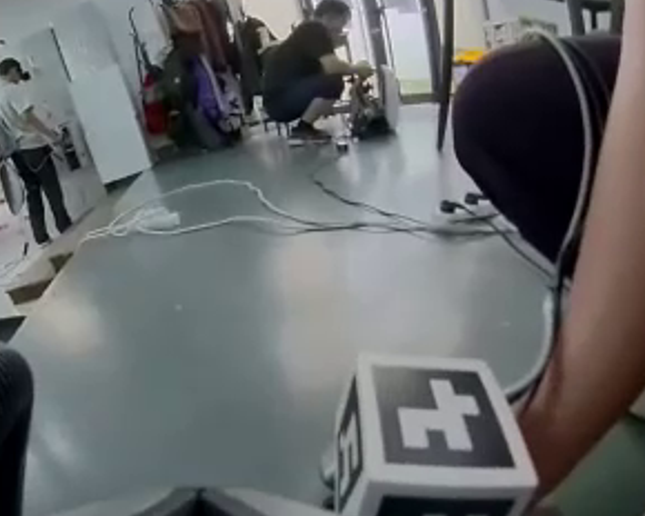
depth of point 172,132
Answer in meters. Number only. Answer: 2.92
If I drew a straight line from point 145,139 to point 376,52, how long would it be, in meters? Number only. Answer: 2.89
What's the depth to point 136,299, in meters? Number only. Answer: 0.60
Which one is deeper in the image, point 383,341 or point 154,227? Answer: point 154,227
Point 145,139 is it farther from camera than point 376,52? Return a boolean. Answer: false
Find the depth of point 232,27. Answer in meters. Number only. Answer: 2.90
